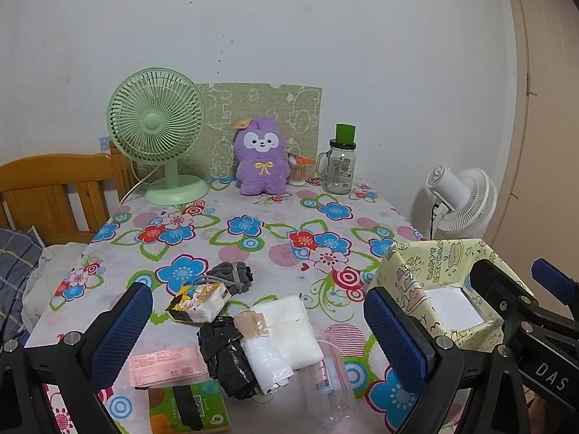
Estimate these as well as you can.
From which side of the photo should a sideways-moving cover start so that the purple plush toy stays visible longer than the green fan at (157,134), right or left?
[A] left
[B] right
[A]
To centre the pink packet at (165,365) in the photo, should the pink packet at (165,365) be slid right or left, as seen from the camera?
[A] left
[B] right
[B]
If you scatter-plot the objects' pixel coordinates on matplotlib's default y-up axes without inverting them, which of the purple plush toy or the green-orange tissue pack is plotted lower?
[A] the purple plush toy
[B] the green-orange tissue pack
[A]
First claim: the white floor fan at (461,204) is not nearer the camera than the grey cloth roll. Second claim: the grey cloth roll is not nearer the camera than the white floor fan at (461,204). Which is mistaken, the first claim or the second claim?
[A] the second claim
[B] the first claim
[A]
Should I advise someone starting from the green lid to search to the right in the image for the pink packet at (165,365)?
[A] yes
[B] no
[B]
Looking at a transparency of this image from the side where it reads correctly, is the green-orange tissue pack to the right or left?
[A] left
[B] right
[A]
